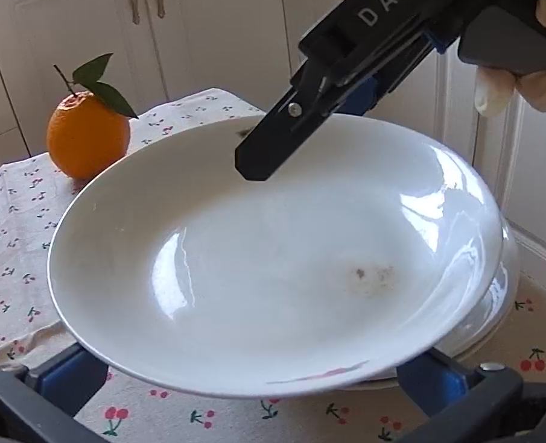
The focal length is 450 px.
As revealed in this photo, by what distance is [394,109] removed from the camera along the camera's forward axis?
37.85 inches

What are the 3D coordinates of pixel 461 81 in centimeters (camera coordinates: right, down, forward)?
(35.0, -25.9, 75.4)

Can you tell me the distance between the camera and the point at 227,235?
0.20 m

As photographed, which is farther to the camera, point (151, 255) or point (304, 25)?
point (304, 25)

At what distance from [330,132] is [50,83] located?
92.1 cm

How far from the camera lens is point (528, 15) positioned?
148 millimetres

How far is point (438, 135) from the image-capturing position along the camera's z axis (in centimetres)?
87.2

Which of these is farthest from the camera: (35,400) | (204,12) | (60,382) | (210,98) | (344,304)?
(204,12)

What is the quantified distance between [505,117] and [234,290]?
0.72 metres

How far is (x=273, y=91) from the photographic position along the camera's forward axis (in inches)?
49.72

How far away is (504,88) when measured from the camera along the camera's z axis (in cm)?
16.8

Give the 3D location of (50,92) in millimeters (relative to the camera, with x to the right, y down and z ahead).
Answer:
(-517, -305, 931)

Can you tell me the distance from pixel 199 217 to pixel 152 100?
37.90 inches

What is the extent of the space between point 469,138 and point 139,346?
81.7 centimetres

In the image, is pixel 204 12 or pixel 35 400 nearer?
pixel 35 400

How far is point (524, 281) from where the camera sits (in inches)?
9.49

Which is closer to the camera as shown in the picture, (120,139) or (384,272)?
(384,272)

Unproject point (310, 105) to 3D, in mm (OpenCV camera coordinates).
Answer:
(13, -40, 152)

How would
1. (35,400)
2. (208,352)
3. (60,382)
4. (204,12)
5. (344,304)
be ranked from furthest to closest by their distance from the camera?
(204,12) > (344,304) > (208,352) > (60,382) > (35,400)

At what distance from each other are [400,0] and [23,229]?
0.34 metres

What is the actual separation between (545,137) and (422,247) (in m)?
0.65

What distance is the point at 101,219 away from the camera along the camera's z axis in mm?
186

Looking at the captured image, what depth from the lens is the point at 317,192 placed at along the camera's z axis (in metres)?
0.22
